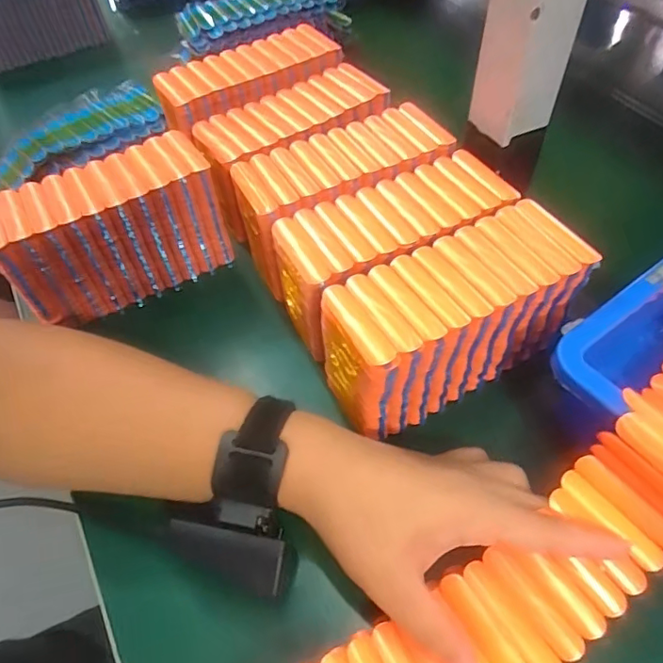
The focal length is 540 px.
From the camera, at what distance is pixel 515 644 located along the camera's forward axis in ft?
0.892

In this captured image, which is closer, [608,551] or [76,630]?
[608,551]

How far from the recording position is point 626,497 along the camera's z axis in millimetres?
290

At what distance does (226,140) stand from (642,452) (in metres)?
0.348

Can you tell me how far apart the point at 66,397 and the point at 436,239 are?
238mm

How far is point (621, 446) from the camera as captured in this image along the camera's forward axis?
275 mm

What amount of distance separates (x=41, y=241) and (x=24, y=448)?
5.31 inches

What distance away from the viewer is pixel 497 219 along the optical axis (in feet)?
1.125

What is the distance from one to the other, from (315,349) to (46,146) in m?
0.311

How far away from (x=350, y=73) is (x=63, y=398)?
1.186ft

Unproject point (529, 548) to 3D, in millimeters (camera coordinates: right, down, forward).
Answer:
(99, 109, 270)

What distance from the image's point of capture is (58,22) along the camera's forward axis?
0.684 meters

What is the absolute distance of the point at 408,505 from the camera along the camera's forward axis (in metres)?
0.266

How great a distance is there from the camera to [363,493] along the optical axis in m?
0.272

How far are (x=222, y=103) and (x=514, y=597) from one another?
41.5cm

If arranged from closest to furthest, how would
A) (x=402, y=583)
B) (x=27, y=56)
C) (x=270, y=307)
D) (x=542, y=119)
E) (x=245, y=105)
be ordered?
(x=402, y=583) → (x=542, y=119) → (x=245, y=105) → (x=270, y=307) → (x=27, y=56)

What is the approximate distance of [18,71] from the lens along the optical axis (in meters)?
0.704

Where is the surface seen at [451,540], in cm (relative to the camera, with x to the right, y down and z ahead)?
(5.9, 10.2, 26.6)

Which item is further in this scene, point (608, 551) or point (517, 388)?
point (517, 388)

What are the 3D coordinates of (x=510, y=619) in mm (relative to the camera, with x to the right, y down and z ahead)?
(92, 147, 277)

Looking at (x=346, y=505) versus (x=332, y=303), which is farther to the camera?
(x=332, y=303)

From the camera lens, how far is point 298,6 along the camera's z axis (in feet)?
1.974

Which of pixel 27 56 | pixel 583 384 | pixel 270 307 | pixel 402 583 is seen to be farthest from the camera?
pixel 27 56
